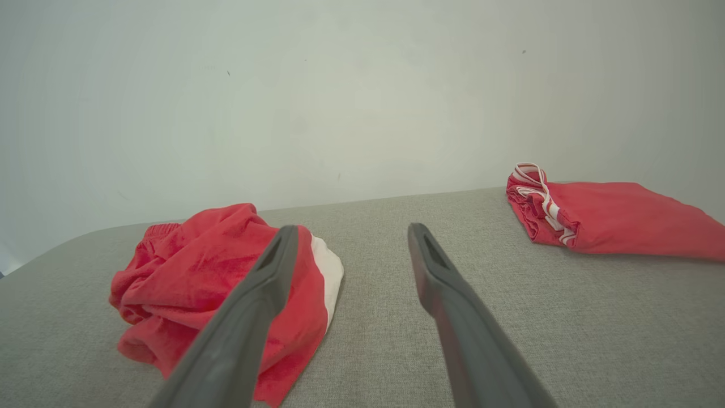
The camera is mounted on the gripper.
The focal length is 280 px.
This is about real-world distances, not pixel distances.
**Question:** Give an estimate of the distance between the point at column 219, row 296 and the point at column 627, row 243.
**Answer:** Estimated: 347 mm.

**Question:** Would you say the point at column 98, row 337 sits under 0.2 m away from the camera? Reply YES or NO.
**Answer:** NO

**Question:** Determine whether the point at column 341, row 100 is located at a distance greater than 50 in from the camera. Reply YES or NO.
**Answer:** NO

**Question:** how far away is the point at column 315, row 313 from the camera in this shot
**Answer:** About 217 mm from the camera.

